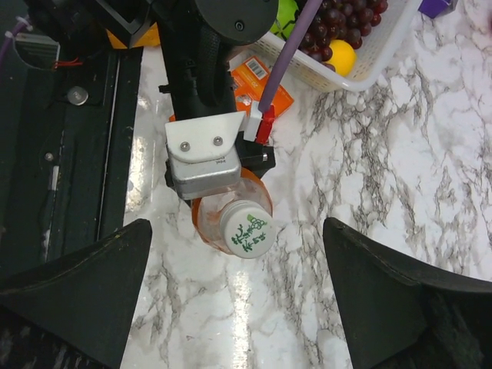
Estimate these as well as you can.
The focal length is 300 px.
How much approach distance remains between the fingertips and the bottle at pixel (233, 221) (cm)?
1.0

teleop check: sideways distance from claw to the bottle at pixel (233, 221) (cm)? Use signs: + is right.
-0.2

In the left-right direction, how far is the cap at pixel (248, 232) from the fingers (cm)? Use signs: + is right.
0.6

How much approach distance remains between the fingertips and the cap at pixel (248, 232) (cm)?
0.6

